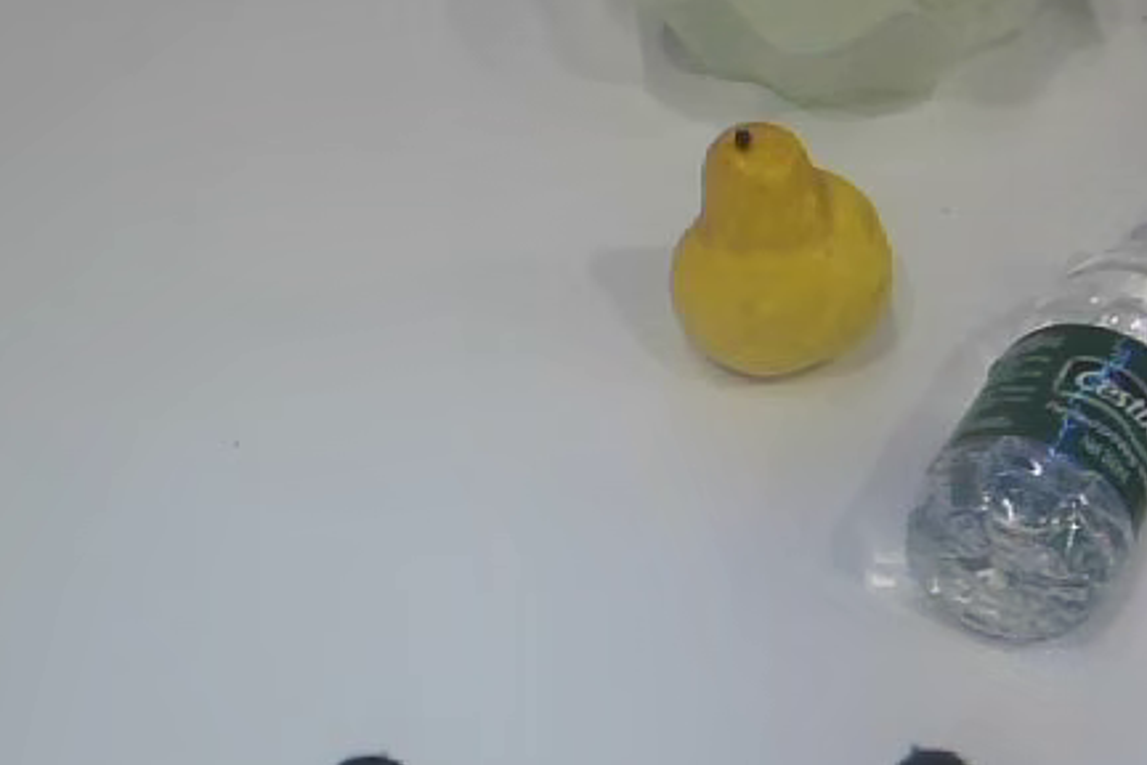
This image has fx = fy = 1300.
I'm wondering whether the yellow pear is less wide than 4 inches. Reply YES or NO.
YES.
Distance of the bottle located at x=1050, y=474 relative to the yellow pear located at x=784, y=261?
4.4 inches.
